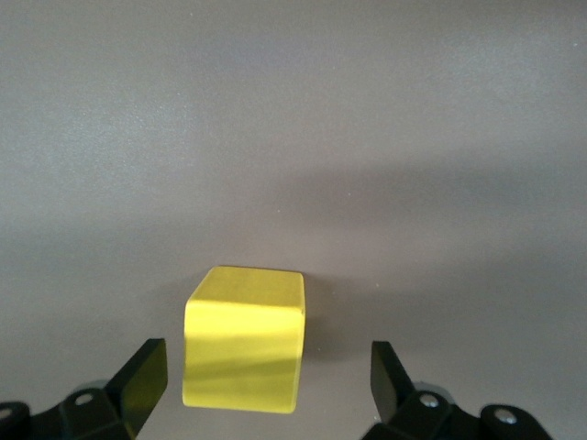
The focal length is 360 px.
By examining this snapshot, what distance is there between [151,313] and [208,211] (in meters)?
0.068

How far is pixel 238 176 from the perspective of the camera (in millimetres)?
183

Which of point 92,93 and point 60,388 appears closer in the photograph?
point 92,93

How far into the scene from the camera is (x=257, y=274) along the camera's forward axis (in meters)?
0.182

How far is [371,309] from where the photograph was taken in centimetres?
19.4

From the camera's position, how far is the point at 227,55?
17.3 cm

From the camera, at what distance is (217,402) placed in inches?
5.92

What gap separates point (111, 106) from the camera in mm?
178

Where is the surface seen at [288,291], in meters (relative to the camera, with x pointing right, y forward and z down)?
(-0.003, 0.164, 0.032)

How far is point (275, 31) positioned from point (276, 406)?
0.565 ft

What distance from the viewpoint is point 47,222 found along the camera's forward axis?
189mm

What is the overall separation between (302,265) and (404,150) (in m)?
0.079

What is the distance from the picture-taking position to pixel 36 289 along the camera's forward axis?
7.72 inches

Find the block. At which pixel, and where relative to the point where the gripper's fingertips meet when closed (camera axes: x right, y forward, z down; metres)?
[246,338], offset (-0.010, -0.018, -0.011)

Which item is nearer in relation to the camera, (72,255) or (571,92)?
(571,92)

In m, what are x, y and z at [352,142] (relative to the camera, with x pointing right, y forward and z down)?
(0.029, 0.179, -0.040)

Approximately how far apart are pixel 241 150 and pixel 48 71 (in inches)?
4.10

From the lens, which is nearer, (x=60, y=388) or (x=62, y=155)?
(x=62, y=155)
